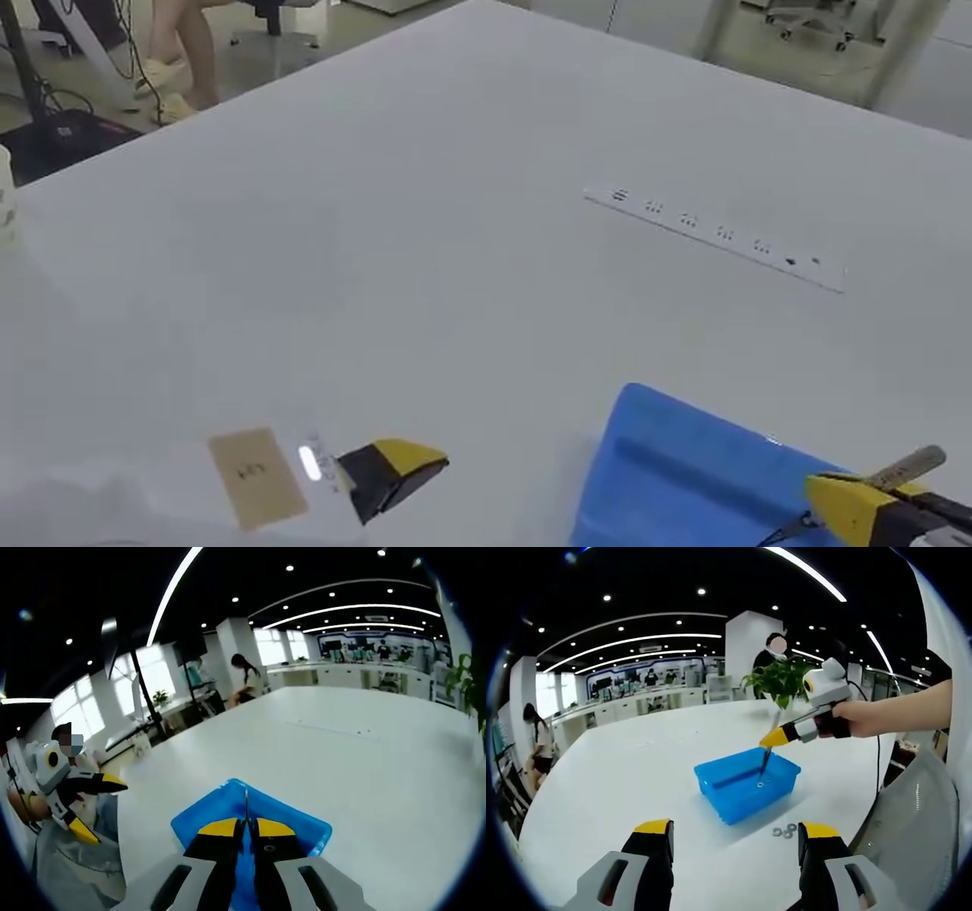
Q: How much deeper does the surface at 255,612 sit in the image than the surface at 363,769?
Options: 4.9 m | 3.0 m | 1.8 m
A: 3.0 m
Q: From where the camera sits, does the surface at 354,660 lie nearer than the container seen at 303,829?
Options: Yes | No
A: No
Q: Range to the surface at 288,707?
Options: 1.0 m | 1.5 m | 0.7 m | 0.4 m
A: 0.7 m
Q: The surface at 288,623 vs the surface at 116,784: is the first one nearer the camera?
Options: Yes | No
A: No
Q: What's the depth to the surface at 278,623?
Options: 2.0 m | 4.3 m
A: 4.3 m
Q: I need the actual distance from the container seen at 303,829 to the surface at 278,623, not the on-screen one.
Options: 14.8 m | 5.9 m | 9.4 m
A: 5.9 m
